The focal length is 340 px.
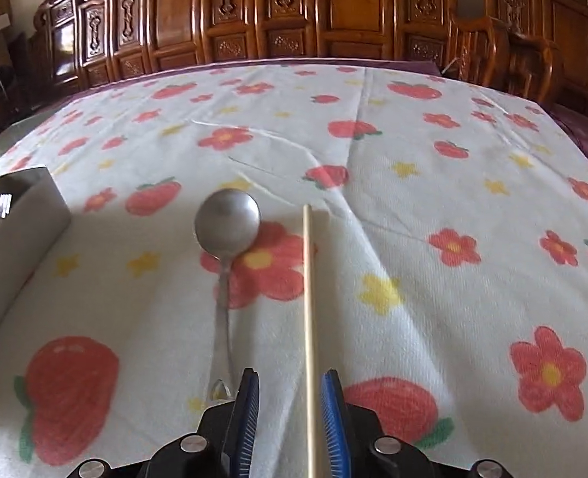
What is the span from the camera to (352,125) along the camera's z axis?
1.087 ft

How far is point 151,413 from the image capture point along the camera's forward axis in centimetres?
12.9

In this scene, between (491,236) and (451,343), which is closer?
(451,343)

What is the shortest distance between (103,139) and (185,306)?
1.118 feet

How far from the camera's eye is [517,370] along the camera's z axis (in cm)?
13.2

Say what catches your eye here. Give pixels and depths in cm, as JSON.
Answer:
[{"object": "metal spoon", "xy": [227, 236], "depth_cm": 20.2}, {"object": "chopstick", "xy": [310, 345], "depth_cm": 14.9}, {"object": "flowered cloth", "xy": [456, 192], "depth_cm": 24.0}]

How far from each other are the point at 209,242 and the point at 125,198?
4.69 inches

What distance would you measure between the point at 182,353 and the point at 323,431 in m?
0.079

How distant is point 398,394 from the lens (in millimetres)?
131

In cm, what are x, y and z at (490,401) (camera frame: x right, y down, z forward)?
(9.2, 7.0, 12.2)

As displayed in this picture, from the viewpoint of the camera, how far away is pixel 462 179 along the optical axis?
25.4cm

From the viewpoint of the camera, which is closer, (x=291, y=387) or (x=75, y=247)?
(x=291, y=387)

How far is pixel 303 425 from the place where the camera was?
124 millimetres

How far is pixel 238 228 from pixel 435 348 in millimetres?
132

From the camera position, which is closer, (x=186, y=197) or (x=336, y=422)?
(x=336, y=422)

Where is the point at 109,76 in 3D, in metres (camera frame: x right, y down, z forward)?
(-0.842, -0.807, 1.281)

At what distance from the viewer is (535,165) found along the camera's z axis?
282 millimetres

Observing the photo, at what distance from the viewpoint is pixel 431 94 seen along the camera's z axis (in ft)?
1.387
